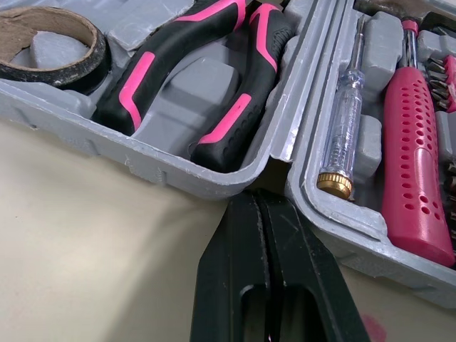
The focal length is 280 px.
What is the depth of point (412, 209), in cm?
8.9
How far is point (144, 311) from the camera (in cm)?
8.0
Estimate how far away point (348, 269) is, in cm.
9.4
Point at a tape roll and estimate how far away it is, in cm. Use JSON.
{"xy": [42, 24], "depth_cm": 10.3}
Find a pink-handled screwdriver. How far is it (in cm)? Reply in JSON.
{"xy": [417, 163], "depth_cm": 9.9}
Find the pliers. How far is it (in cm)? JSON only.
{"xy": [246, 85], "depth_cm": 10.2}
